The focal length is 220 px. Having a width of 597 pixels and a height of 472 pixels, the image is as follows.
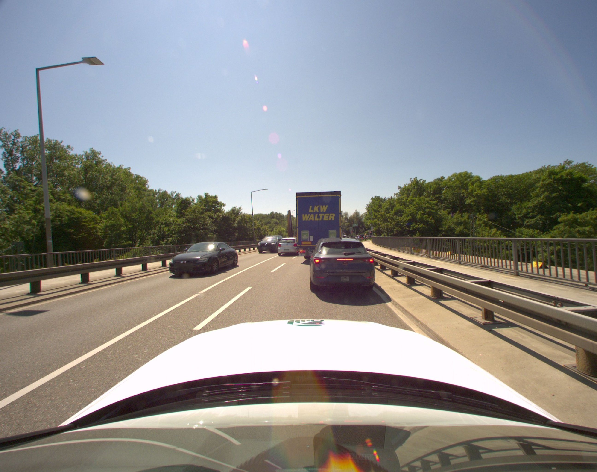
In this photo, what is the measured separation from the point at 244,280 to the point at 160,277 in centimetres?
396

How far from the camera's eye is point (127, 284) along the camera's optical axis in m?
7.55

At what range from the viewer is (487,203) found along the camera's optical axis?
55.6m

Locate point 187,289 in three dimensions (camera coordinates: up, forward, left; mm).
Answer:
(-1618, 6666, 3444)

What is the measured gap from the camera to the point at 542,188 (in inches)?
1876

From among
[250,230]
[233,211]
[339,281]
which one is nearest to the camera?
[339,281]

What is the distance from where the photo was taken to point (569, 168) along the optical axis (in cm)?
5533

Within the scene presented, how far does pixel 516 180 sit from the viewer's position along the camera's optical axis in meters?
53.6

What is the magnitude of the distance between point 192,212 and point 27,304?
27.3 meters

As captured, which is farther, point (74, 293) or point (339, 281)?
point (74, 293)

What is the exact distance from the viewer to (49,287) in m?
6.98

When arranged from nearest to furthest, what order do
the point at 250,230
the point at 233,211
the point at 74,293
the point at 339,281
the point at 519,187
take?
the point at 339,281, the point at 74,293, the point at 250,230, the point at 233,211, the point at 519,187

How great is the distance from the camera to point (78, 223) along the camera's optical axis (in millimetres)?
35235

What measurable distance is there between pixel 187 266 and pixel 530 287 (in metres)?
10.5

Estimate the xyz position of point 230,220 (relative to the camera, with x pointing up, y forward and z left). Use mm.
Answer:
(2065, 33479, 10842)

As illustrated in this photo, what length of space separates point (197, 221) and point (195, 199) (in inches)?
413

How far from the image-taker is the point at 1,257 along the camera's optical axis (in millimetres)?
7468

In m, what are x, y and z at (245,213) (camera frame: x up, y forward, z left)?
(3.28, 34.95, 8.97)

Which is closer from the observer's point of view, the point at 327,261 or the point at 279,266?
the point at 327,261

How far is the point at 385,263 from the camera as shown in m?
7.23

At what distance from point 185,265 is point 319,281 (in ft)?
20.8

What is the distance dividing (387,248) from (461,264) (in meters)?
11.3
